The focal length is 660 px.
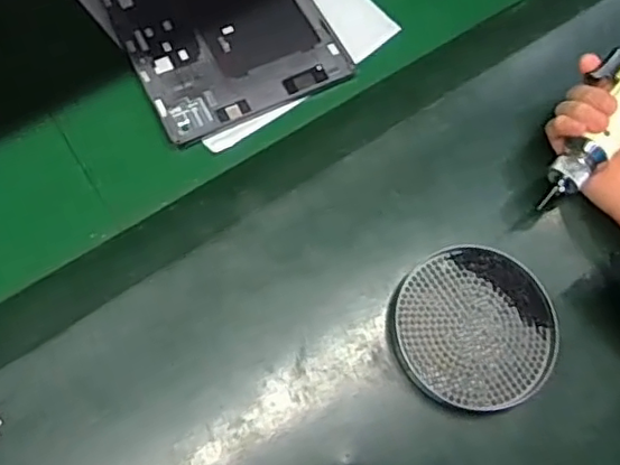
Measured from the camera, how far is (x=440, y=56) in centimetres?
56.3

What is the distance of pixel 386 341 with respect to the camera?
18.79 inches

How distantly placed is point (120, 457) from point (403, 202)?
27.1 centimetres

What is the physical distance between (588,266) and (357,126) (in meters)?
0.208

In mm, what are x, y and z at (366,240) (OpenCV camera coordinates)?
(42, 5, 500)

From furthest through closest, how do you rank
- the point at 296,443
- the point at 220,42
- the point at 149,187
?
the point at 220,42 > the point at 149,187 > the point at 296,443

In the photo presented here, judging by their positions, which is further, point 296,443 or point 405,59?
point 405,59

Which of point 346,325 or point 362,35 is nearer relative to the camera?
point 346,325

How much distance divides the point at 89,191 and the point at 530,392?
35.5cm

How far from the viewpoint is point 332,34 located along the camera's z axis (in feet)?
1.837

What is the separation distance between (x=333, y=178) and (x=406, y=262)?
0.086 m

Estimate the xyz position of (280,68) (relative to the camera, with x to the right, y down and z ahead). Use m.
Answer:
(-0.025, -0.138, 0.548)

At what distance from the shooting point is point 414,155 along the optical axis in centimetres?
53.3

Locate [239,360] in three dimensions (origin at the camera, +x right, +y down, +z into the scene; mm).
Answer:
(-49, 88, 468)

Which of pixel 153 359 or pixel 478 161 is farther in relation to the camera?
pixel 478 161

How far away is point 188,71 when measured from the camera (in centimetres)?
54.4

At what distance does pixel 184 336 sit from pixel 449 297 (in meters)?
0.191

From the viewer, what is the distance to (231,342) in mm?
471

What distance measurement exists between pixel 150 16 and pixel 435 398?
389 mm

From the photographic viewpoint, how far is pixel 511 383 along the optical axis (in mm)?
468

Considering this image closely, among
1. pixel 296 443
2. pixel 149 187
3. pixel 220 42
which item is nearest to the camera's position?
pixel 296 443

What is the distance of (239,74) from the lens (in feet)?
1.788

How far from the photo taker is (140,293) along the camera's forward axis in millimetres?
472
